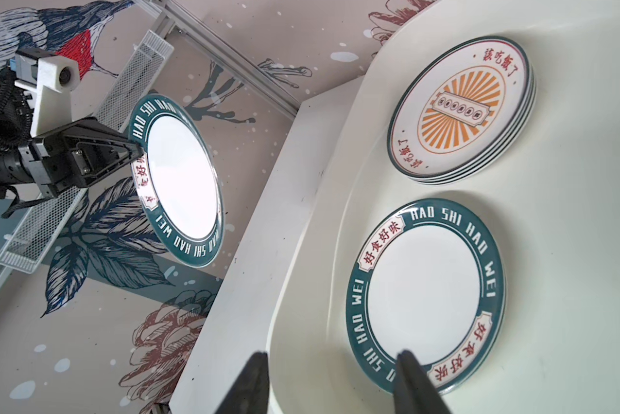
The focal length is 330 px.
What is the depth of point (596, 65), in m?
0.308
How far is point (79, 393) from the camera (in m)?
0.644
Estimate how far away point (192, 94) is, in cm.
78.0
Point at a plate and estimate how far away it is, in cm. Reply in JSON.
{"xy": [178, 190], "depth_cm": 38.4}
